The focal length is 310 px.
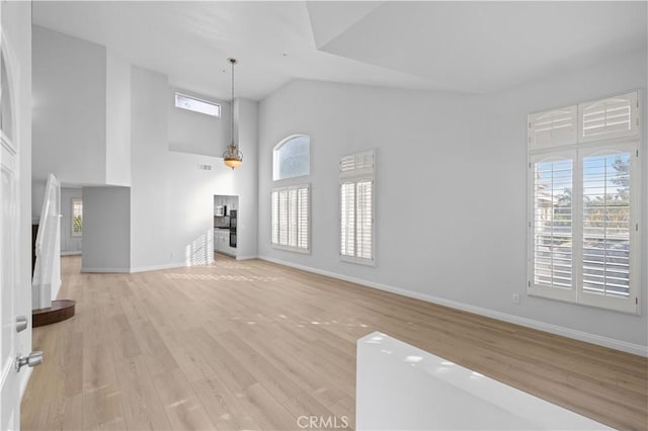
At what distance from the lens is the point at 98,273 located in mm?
7238

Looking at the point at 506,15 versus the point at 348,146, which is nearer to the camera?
the point at 506,15

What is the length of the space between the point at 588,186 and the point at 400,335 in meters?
2.69

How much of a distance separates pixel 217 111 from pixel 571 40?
8695 mm

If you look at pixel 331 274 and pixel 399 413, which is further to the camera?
pixel 331 274

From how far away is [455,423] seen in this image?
118 cm

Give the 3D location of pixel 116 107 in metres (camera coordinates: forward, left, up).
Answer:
(6.73, 4.43, 2.31)

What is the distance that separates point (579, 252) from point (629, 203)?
0.68 metres

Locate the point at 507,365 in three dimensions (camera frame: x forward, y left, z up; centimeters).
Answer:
(297, -174, -142)

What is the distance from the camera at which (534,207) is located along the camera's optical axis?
3918mm

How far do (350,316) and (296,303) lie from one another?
102 cm

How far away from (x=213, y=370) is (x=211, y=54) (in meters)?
6.29

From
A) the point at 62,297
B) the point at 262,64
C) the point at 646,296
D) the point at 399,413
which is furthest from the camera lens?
the point at 262,64

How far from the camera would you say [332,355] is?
3.17m

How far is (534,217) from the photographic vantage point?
12.9 feet

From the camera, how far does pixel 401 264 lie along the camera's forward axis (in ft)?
18.0

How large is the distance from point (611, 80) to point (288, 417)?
4.56 meters

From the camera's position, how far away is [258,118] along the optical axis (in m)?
9.68

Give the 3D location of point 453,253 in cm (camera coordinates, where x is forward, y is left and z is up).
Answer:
(476, -196, -58)

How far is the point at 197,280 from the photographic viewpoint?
6.59 meters

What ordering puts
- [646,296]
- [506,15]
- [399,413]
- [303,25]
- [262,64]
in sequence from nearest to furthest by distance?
[399,413] → [506,15] → [646,296] → [303,25] → [262,64]

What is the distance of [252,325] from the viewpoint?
3998mm

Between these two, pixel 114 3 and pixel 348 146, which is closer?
pixel 114 3
